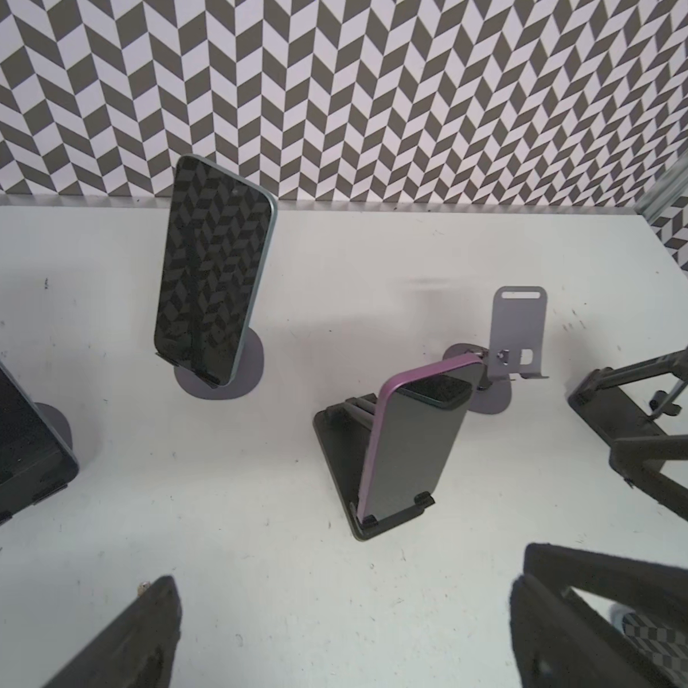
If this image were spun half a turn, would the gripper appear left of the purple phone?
no
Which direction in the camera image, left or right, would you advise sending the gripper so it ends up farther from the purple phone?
left
